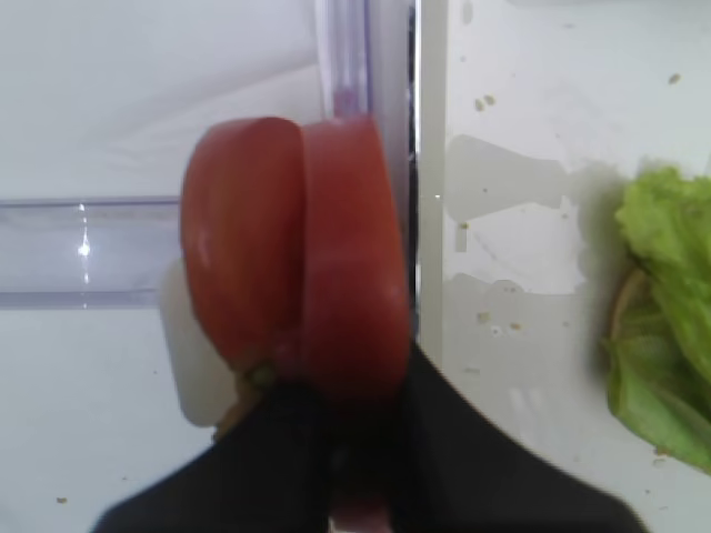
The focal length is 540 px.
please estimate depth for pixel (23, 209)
0.164 m

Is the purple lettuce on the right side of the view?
The lettuce there is green, not purple.

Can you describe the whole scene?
A dark, blurry gripper reaches in from the bottom with a red, tomato-like piece at its tip. White and clear plastic surfaces with raised edges lie below on the left. On the right is a white surface with wet patches and crumbs, with green lettuce at the edge of the view.

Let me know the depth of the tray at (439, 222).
0.155 m

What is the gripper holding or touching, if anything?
It appears to be holding a red, rounded piece that looks like sliced tomato.

